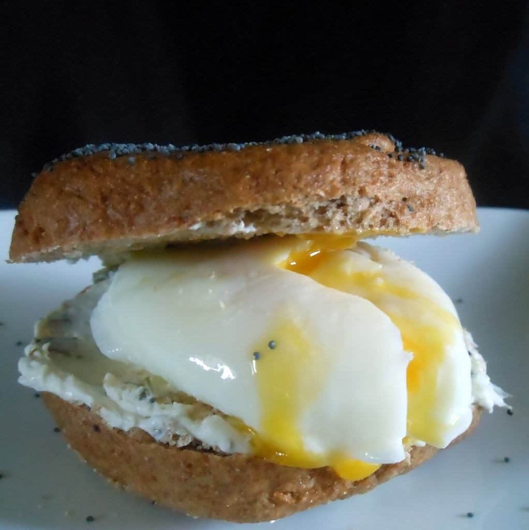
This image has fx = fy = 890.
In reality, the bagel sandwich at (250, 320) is 0.092 meters wide.
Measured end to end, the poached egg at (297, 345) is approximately 0.073 meters.
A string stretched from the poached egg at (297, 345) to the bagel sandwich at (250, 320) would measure 0.010 meters.
